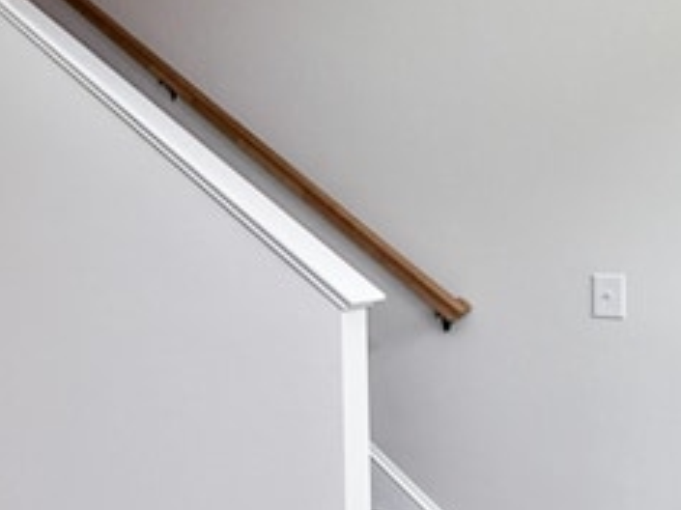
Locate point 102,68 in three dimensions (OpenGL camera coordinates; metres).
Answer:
(-0.58, 0.45, -1.84)

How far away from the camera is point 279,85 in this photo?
2.74 meters

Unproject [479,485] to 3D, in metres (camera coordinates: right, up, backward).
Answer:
(0.38, -0.69, -2.50)

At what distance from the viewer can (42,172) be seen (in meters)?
1.86

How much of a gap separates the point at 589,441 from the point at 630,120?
0.88m

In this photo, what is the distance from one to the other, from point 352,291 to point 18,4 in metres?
1.20

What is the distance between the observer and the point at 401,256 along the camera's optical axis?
101 inches

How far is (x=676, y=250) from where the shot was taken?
7.45 ft

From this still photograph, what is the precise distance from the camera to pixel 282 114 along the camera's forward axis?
2.74 metres

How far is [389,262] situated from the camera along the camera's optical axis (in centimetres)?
248

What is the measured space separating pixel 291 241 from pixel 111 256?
1.57 feet

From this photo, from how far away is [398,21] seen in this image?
2567mm

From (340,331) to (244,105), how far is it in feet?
4.94

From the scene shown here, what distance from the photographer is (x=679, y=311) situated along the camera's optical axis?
2.27m

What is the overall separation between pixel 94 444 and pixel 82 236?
1.63 feet

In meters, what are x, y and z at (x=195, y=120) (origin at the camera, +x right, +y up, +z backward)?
(-0.56, 0.50, -2.89)

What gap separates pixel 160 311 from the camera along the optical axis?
1700mm

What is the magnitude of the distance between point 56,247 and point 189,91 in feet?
3.55
